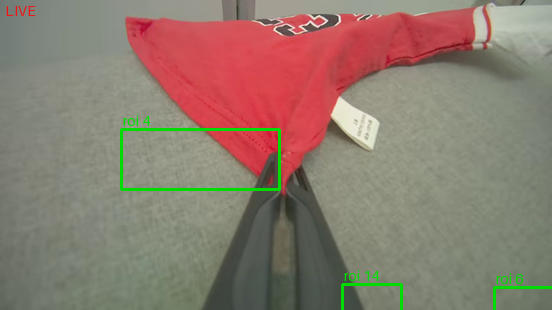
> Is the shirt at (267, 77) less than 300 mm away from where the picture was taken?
Yes.
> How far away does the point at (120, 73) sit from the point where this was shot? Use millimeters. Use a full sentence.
The depth at the point at (120, 73) is 149 mm.
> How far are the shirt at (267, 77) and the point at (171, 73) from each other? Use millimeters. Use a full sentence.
The segment joining the shirt at (267, 77) and the point at (171, 73) has a length of 67 mm.
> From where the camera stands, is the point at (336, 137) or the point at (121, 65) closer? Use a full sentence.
In the comparison between the point at (336, 137) and the point at (121, 65), the closer to the camera is the point at (336, 137).
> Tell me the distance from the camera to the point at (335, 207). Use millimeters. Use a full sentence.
Relative to the camera, the point at (335, 207) sits at a depth of 96 mm.
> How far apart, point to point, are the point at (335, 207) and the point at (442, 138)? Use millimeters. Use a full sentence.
The distance separating the point at (335, 207) and the point at (442, 138) is roughly 95 mm.
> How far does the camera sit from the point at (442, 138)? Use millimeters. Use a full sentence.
The camera sees the point at (442, 138) at a depth of 134 mm.
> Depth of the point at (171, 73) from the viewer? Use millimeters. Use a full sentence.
Looking through the camera, the point at (171, 73) is about 144 mm away.
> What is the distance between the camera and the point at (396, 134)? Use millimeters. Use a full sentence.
From the viewpoint of this photo, the point at (396, 134) is 131 mm away.
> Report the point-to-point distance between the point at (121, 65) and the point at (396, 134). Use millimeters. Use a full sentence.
The vector from the point at (121, 65) to the point at (396, 134) has a length of 203 mm.
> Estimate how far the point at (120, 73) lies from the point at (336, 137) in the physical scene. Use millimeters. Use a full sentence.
distance from the point at (336, 137) to the point at (120, 73) is roughly 158 mm
